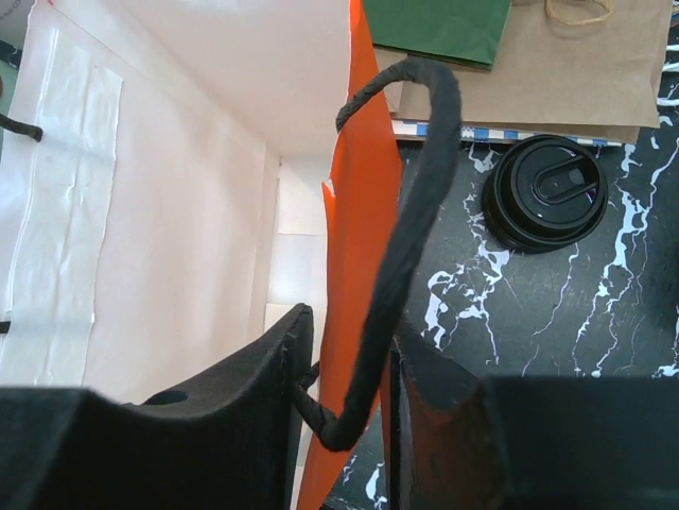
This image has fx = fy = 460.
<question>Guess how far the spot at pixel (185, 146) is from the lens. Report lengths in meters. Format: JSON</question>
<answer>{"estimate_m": 0.273}</answer>
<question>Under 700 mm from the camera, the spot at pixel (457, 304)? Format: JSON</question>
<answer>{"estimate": true}</answer>
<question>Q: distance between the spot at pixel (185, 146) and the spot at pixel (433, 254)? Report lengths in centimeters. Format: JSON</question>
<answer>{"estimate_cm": 22.1}</answer>
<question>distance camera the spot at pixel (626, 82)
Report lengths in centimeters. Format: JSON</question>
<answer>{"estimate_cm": 32.7}</answer>
